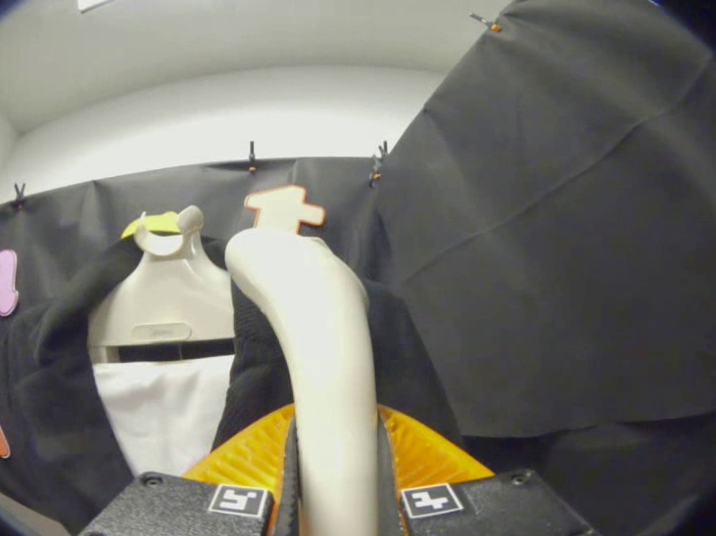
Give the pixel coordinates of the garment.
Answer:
[56,381]

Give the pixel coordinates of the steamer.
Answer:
(319, 353)

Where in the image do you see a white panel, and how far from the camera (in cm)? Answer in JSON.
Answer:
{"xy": [164, 416], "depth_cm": 15.8}

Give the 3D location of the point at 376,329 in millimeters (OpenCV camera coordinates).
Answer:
(14, 53, 233)

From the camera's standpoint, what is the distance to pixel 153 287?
210 mm

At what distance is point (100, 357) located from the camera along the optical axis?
16.3 cm

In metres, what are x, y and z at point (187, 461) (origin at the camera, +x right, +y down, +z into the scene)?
(-0.111, 0.146, 0.146)

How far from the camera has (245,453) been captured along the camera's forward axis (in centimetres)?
8.6

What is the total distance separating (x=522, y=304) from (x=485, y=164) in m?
0.267

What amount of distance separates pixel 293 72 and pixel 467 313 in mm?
1433

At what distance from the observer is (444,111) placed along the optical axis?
55.5 cm

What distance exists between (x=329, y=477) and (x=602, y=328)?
36.8cm

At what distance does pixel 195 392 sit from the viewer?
0.562 feet

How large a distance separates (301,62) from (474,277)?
4.899 feet

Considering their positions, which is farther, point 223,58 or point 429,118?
point 223,58

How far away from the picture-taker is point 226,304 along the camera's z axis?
0.216m

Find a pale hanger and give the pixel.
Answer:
(164, 299)

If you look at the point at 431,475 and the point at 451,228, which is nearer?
the point at 431,475

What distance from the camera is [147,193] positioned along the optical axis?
68.0 centimetres

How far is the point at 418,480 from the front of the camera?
73 millimetres

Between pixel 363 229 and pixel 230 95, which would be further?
pixel 230 95
